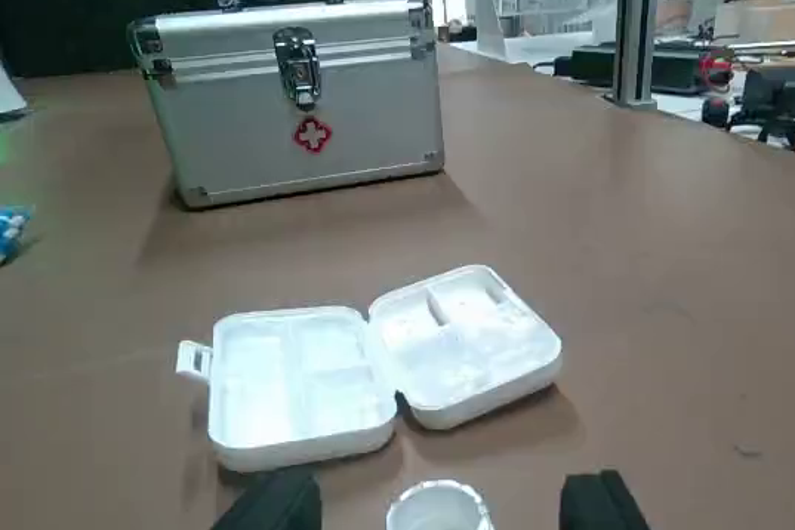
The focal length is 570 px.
I want the one farther from the camera, the silver case or the medicine box.
[A] the medicine box [B] the silver case
Answer: [B]
What does the silver case measure across?
[A] 3 inches [B] 6 inches
Answer: [B]
The silver case length?
[A] 15 inches [B] 6 inches [C] 23 inches [D] 10 inches
Answer: [D]
